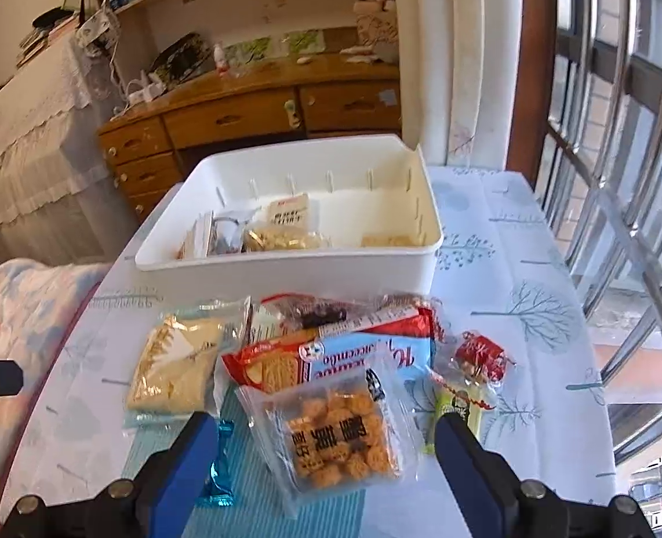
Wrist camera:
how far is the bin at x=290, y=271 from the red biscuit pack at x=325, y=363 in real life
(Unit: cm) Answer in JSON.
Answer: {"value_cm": 9.9}
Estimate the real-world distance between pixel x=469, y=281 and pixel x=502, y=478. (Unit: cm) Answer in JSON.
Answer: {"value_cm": 32.1}
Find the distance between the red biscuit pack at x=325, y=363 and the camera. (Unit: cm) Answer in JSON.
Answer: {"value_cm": 25.5}
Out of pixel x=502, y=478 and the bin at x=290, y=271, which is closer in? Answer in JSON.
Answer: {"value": "pixel x=502, y=478"}
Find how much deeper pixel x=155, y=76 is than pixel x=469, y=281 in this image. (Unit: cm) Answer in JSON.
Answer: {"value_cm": 79.2}
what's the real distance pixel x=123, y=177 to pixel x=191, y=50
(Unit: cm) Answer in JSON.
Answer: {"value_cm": 61.0}
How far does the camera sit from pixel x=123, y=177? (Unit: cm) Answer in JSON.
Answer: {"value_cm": 123.2}
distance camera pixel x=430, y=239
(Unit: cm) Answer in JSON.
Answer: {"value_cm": 34.9}
